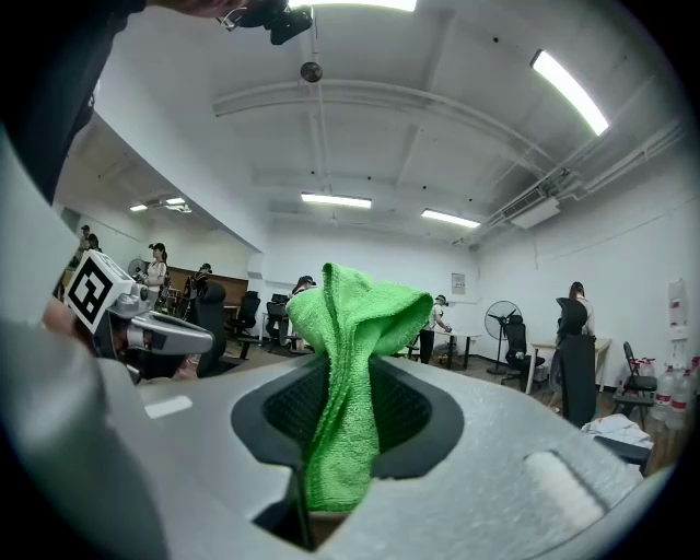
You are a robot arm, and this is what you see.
Prompt: What's the camera's distance to point (371, 140), in feet? Leave out the unit.
Response: 6.5

Prompt: Which has more distance from the camera: point (318, 175) or point (412, 279)?
Response: point (412, 279)

Prompt: Along the viewing direction, how far away is point (377, 231), in feet? Leave out the unit.
Response: 12.8

Prompt: Say the depth of point (429, 276). (in feet) Leave out the unit.
Response: 12.3

Prompt: Where along the depth axis is point (496, 342), counting from the camera, in feet? Leave out the unit.
Response: 9.0

Prompt: Estimate the distance from the camera to point (273, 208). (in feet) Leave out the unit.
Response: 11.5

